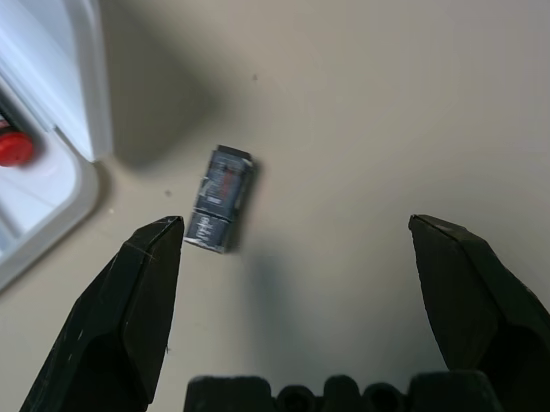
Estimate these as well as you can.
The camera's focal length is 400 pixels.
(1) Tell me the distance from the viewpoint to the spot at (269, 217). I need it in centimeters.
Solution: 17.1 cm
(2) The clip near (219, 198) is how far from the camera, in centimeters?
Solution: 16.4 cm
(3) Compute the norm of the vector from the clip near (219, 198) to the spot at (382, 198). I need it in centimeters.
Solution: 7.0 cm
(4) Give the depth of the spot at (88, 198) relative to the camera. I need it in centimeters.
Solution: 17.1 cm
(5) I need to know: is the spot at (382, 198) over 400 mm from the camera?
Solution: no
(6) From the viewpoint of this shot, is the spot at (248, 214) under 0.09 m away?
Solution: no
